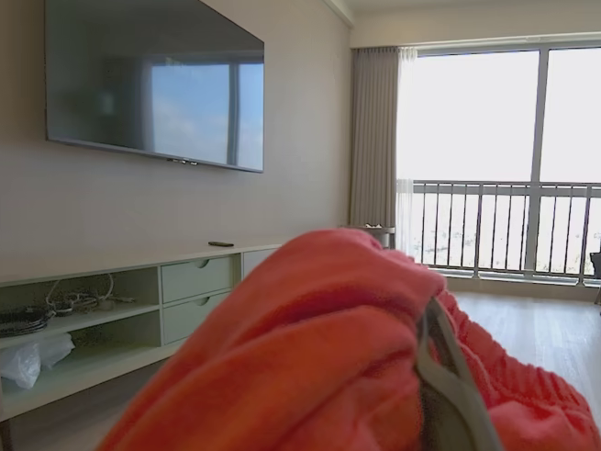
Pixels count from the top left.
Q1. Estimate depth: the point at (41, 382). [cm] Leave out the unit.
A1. 141.8

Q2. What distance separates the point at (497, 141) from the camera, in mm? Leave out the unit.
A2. 3332

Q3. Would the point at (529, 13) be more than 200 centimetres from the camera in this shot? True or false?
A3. true

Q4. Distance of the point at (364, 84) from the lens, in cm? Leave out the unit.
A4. 366.0

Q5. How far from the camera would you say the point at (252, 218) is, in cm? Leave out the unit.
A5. 266.4

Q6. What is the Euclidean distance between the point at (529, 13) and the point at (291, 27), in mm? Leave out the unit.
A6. 1741

